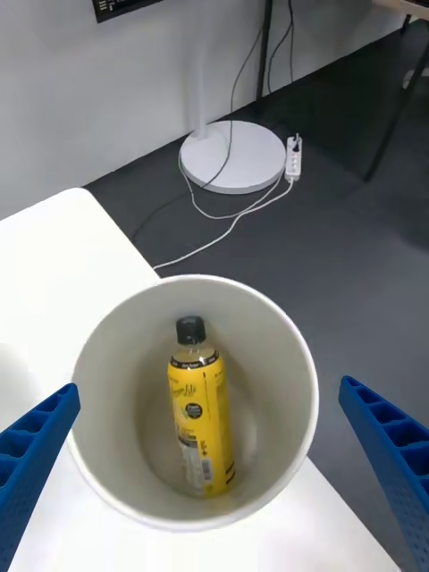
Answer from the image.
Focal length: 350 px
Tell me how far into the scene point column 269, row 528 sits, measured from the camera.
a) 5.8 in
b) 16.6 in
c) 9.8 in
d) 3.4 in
b)
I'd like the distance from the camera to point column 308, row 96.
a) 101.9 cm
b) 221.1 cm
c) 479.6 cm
b)
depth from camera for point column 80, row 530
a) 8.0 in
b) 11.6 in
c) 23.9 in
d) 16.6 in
d)
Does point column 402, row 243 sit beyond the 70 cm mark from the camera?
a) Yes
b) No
a)
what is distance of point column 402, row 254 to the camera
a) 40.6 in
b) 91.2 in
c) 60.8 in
c)
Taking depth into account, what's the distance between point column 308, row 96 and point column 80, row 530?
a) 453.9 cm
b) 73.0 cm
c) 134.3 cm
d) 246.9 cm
d)
